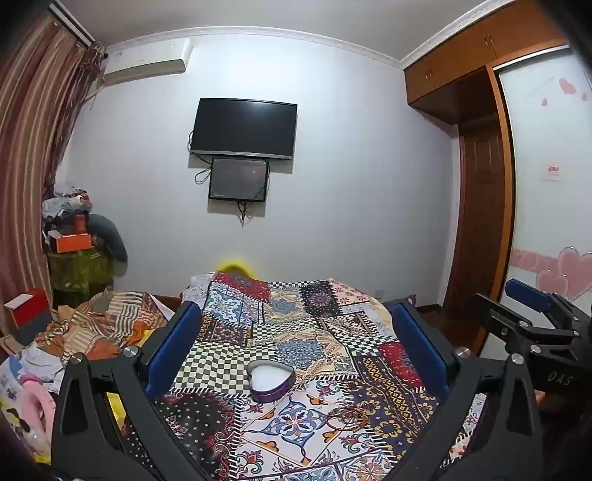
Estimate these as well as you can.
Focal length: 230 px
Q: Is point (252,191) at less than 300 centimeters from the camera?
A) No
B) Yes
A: B) Yes
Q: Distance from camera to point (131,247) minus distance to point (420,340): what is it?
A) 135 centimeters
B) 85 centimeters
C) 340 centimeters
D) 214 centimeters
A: A) 135 centimeters
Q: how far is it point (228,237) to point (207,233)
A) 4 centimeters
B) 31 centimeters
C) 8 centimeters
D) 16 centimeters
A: D) 16 centimeters
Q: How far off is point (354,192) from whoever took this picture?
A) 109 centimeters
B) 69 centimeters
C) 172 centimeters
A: C) 172 centimeters
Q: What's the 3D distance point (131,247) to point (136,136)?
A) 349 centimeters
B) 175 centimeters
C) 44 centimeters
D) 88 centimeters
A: D) 88 centimeters
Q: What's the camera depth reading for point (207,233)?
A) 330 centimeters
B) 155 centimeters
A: B) 155 centimeters
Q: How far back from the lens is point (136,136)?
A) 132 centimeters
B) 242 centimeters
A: A) 132 centimeters
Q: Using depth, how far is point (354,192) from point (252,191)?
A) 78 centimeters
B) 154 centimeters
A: A) 78 centimeters
